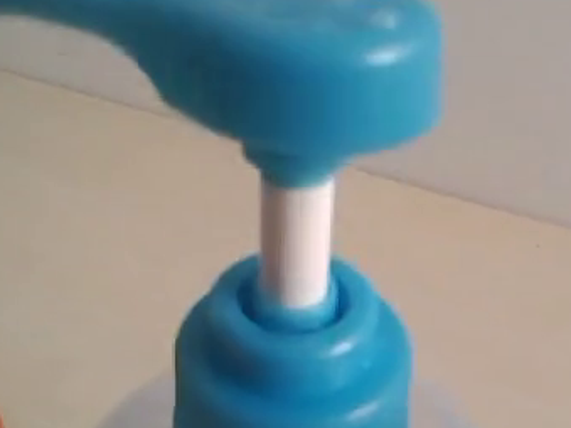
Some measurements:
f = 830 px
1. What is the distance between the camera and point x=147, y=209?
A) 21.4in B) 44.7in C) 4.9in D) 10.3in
A
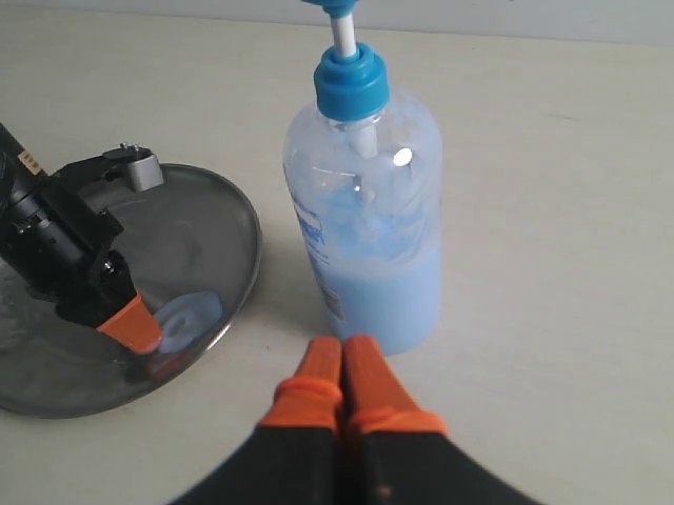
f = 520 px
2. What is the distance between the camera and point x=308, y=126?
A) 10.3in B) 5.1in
A
